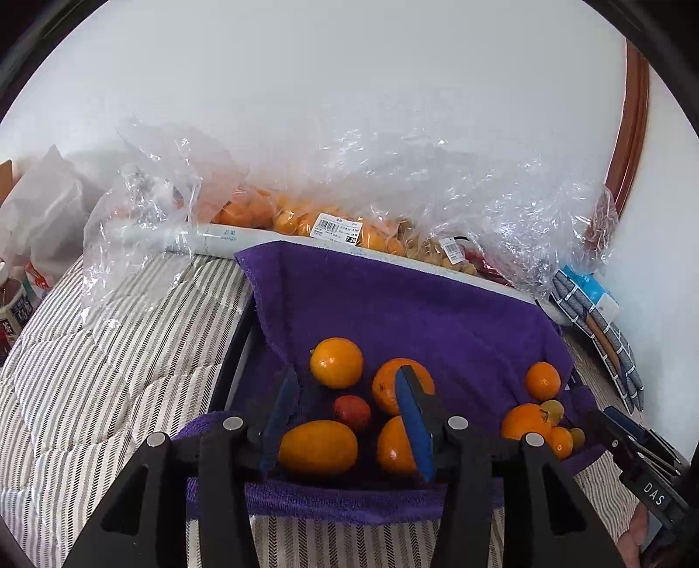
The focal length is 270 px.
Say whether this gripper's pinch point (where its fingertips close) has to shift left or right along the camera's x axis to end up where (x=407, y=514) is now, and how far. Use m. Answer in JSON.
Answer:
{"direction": "right", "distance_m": 0.031}

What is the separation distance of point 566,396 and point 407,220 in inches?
11.92

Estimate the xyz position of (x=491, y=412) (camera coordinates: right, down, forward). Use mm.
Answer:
(119, 90, 184)

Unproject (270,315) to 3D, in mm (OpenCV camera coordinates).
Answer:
(-53, 9, 185)

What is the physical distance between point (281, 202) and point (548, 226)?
372 millimetres

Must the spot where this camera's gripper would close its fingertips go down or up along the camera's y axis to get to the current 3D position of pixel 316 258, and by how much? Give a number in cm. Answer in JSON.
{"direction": "up", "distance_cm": 7.5}

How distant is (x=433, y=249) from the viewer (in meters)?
0.329

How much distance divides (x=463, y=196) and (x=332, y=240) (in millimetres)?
215

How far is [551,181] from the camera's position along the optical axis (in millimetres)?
267

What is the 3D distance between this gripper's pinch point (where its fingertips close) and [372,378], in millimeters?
64

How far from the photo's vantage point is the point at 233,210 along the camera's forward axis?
289 millimetres

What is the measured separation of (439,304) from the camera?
268 mm

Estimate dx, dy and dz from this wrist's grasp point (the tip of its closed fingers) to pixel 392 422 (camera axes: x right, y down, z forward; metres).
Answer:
(0.027, 0.033, 0.009)

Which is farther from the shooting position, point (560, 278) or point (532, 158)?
point (560, 278)

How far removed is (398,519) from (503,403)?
0.463 ft

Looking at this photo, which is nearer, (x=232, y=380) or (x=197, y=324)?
(x=232, y=380)

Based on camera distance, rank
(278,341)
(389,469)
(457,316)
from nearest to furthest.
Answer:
(389,469)
(278,341)
(457,316)

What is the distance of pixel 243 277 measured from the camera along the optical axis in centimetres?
25.2

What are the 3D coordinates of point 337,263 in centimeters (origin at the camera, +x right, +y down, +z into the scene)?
(-0.8, -3.6, 24.8)

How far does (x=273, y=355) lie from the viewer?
174 mm

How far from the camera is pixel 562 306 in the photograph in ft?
1.066

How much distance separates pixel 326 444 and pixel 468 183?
1.256 feet

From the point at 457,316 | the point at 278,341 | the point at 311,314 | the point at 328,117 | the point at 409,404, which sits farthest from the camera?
the point at 328,117

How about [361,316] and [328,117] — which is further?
[328,117]

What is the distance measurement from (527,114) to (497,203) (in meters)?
0.184

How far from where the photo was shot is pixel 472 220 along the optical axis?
33.9 cm

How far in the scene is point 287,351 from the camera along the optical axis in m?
0.175
